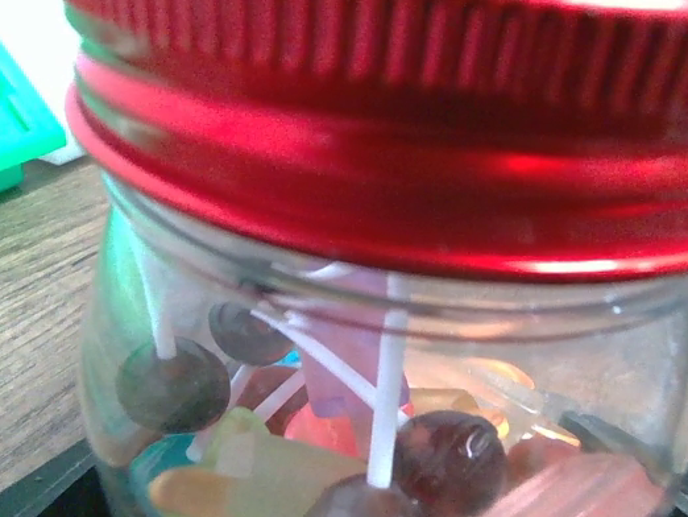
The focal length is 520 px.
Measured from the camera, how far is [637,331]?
146 millimetres

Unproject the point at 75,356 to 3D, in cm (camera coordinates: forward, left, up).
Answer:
(17.5, 9.0, -3.3)

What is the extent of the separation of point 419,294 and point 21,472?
0.117 metres

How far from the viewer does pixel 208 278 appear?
141mm

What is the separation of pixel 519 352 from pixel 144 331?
0.322 ft

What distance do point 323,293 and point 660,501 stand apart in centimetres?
8.9

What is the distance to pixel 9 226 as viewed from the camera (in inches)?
9.17

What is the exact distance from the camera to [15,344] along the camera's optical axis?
0.176m

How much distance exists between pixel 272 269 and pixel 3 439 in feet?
0.299

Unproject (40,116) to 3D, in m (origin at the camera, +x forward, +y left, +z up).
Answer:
(0.237, 0.140, 0.065)

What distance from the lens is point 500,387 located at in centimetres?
12.7

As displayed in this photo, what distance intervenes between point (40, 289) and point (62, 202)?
69 mm

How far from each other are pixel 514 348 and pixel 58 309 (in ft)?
0.529

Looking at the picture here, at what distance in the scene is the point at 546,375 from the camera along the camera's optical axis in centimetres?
13.3

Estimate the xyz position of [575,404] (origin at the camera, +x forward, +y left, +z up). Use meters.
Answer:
(0.128, -0.058, -0.037)

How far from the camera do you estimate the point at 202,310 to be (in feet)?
0.445

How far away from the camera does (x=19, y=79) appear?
0.775ft

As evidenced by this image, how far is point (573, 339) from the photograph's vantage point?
0.465 ft
